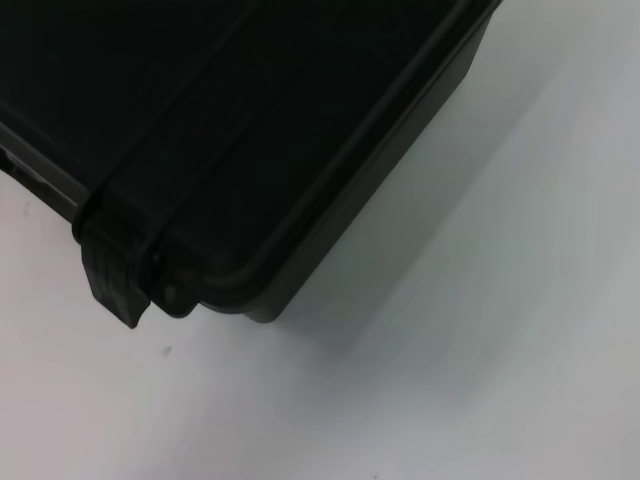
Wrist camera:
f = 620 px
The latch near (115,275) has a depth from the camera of 226 mm.
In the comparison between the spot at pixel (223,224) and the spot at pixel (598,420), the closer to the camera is the spot at pixel (223,224).
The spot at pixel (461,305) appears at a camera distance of 315 mm.
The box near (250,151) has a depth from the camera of 225 mm.
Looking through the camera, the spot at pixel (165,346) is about 327 mm away.
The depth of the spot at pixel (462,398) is 305 mm.
